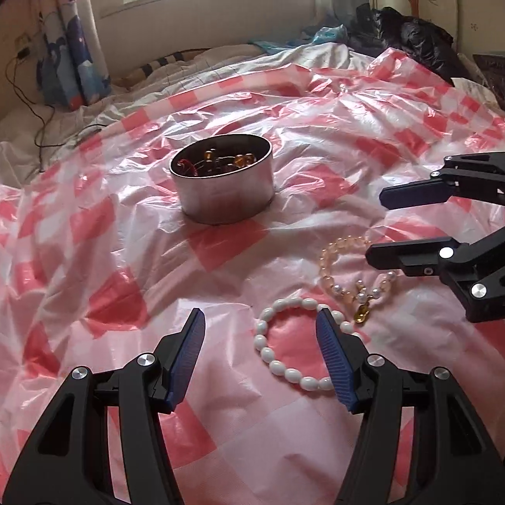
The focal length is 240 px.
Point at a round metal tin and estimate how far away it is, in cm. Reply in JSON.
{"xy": [223, 190], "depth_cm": 18.7}
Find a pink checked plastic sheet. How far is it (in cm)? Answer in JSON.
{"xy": [86, 249], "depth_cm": 18.7}
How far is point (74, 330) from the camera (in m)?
0.151
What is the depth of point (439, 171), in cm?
13.0
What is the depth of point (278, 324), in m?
0.146
